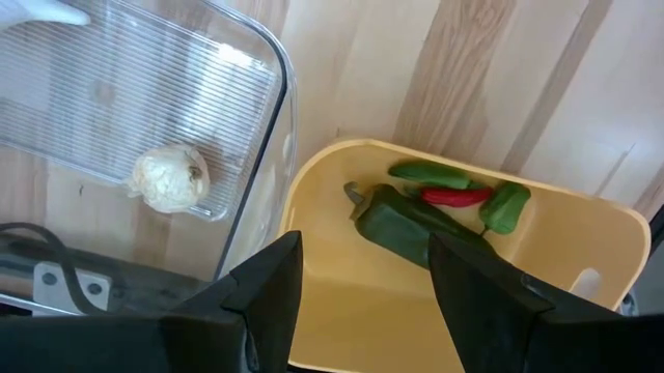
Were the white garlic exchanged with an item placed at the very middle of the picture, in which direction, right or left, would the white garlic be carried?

Right.

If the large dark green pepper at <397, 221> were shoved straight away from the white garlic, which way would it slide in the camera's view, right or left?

Right.

